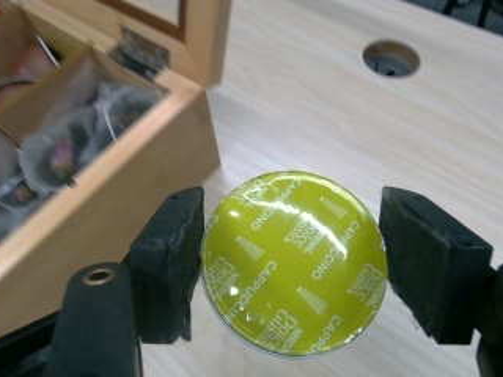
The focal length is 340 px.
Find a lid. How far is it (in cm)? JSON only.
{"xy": [296, 263], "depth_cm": 7.9}
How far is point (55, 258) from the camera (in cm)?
15.4
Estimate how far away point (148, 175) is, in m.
0.180
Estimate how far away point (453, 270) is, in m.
0.066
